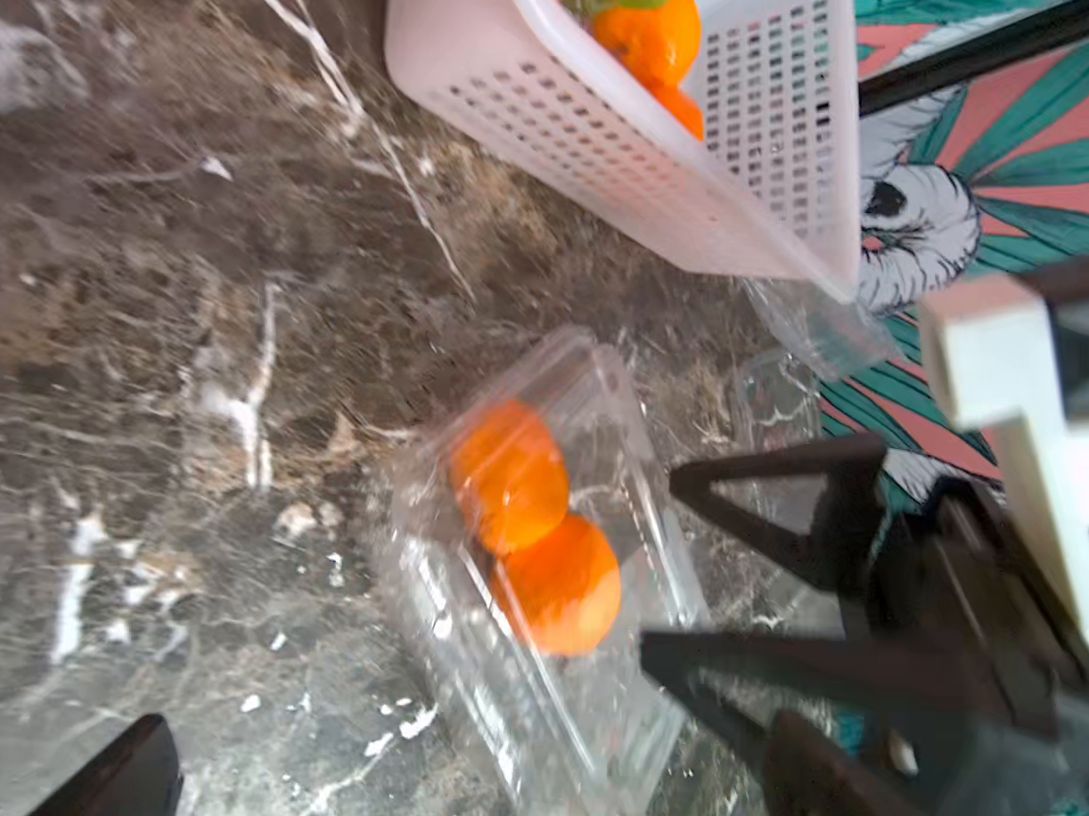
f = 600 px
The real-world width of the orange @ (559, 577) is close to 5.3 centimetres.
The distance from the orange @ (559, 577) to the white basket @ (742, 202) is 17.1 centimetres.
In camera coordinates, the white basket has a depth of 26.1 centimetres.
